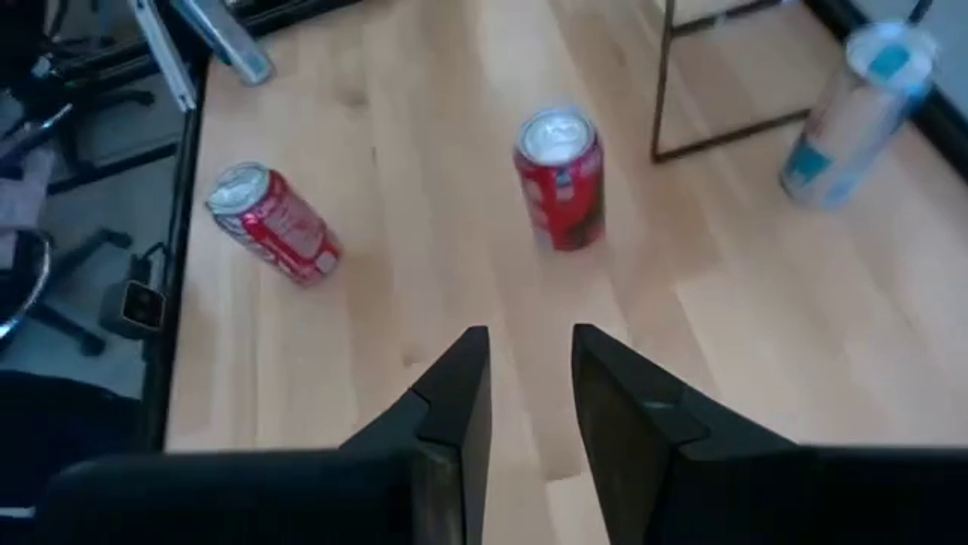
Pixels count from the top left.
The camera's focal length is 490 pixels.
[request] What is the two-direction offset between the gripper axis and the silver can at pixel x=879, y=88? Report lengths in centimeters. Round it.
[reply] 23 centimeters right, 6 centimeters up.
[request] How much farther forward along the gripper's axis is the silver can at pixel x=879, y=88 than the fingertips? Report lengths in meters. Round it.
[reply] 0.22 meters.
